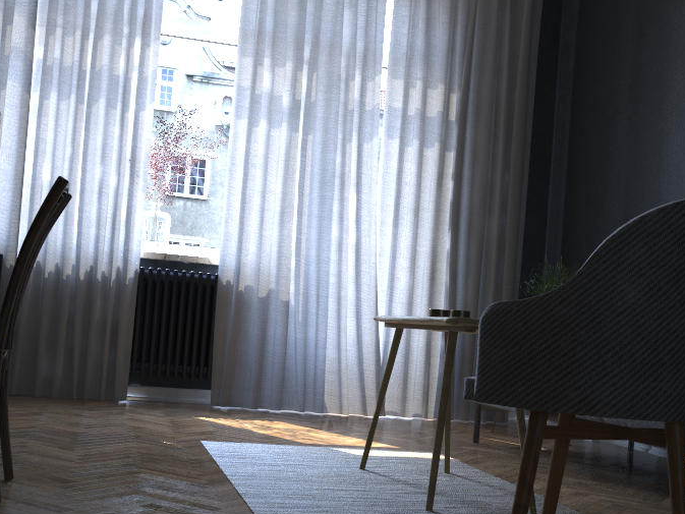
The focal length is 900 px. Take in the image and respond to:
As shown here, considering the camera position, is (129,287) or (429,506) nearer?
(429,506)

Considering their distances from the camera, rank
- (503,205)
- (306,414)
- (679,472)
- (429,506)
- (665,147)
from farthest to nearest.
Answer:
(503,205)
(306,414)
(665,147)
(429,506)
(679,472)

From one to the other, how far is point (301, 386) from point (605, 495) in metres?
2.29

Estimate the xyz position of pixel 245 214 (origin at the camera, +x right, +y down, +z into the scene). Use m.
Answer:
(-0.54, -0.24, 5.04)

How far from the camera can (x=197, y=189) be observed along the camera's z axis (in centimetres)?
541

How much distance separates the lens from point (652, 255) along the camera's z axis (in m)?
1.79

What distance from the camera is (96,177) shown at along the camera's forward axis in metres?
4.89

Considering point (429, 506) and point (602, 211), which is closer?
point (429, 506)

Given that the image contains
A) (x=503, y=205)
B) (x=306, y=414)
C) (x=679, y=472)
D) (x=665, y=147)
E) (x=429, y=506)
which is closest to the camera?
(x=679, y=472)

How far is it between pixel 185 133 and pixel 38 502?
122 inches

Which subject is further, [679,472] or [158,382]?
[158,382]

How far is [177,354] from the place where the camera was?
4957mm

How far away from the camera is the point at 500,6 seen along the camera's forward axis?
556cm

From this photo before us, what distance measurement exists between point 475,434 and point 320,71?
2.27m

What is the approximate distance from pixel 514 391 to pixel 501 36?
407 cm

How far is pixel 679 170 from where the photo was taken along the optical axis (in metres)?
4.49

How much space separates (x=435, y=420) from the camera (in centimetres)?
522

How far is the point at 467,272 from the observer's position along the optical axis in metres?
5.41

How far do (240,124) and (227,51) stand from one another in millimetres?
660

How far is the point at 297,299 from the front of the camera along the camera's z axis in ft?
16.6

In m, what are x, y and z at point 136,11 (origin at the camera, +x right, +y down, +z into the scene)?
(-1.12, -1.34, 4.96)

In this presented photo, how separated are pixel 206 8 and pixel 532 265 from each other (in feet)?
8.37

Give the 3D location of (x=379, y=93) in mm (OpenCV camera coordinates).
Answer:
(213, -957, 5337)
